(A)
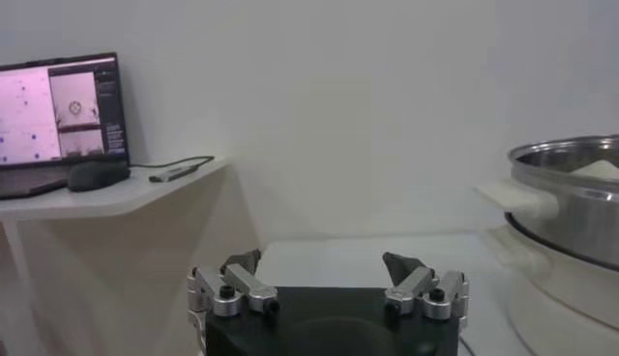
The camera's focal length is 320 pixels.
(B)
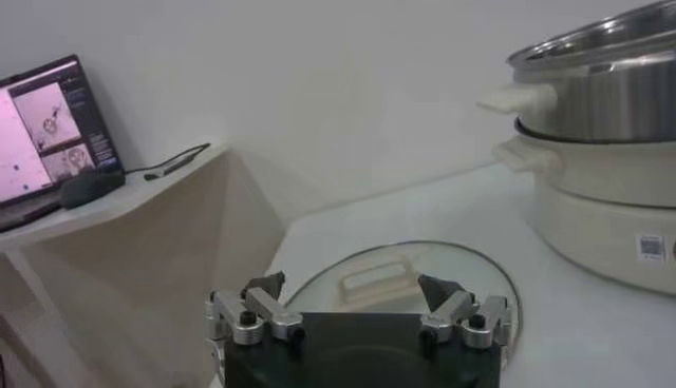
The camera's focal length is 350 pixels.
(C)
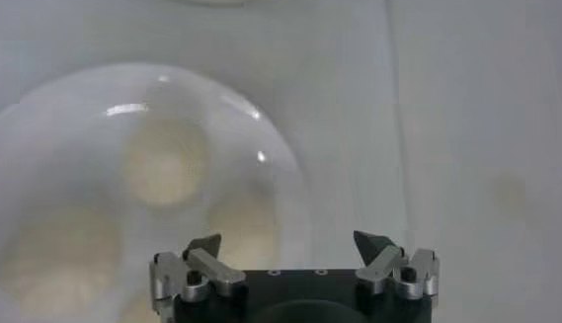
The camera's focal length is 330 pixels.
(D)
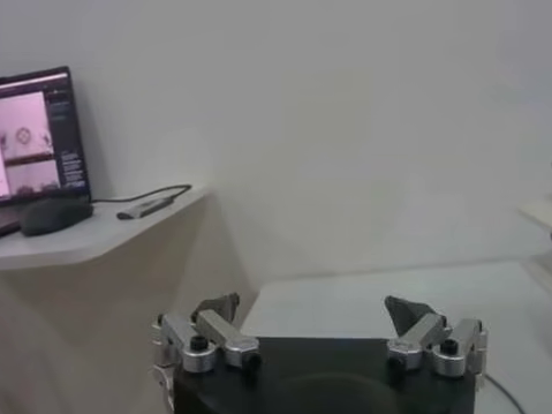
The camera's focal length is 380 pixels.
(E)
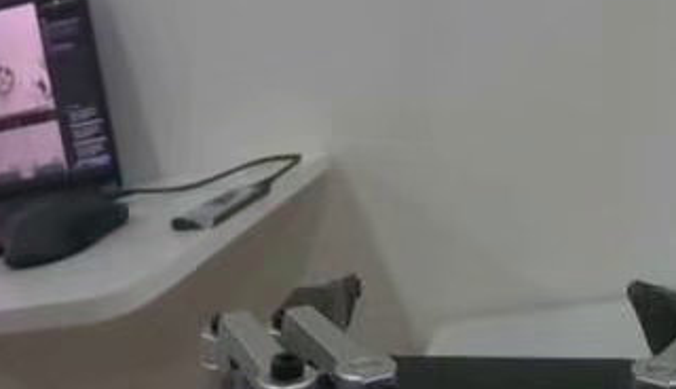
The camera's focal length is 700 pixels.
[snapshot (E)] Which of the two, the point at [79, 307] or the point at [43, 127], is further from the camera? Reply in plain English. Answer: Comparing how far the point at [79, 307] and the point at [43, 127] are from the camera, the farther is the point at [43, 127].
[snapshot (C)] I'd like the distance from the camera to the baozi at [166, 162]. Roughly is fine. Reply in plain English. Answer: Along the camera's viewing axis, the baozi at [166, 162] is 32 cm out.
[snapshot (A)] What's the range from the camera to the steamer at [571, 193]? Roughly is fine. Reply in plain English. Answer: The estimated depth of the steamer at [571, 193] from the camera is 27 cm.
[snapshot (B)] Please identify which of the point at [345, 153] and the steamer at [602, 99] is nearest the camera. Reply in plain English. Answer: When the point at [345, 153] and the steamer at [602, 99] are compared by distance to the camera, the closer is the steamer at [602, 99].
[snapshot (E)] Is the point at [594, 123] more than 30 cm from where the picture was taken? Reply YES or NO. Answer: YES
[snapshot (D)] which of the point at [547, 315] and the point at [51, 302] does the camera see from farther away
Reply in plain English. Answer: Of the two, the point at [547, 315] and the point at [51, 302], the farther is the point at [51, 302].
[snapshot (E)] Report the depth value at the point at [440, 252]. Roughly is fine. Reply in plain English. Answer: Looking through the camera, the point at [440, 252] is about 75 cm away.
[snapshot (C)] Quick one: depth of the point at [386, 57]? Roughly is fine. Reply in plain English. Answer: Relative to the camera, the point at [386, 57] sits at a depth of 50 cm.
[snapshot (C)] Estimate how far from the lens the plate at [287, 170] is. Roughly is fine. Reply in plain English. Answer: The range from the camera to the plate at [287, 170] is 36 cm.
